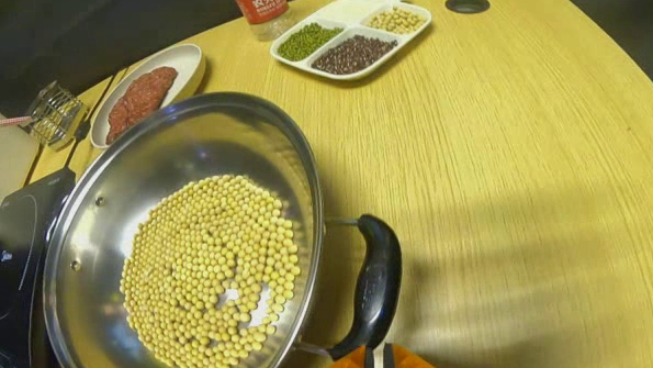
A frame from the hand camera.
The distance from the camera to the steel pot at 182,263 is 27.0cm.
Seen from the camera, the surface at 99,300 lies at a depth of 26.6cm.
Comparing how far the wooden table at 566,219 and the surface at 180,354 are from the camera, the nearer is the wooden table at 566,219.
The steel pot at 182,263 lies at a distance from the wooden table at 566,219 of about 29.5cm.
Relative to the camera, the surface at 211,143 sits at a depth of 29.8cm.
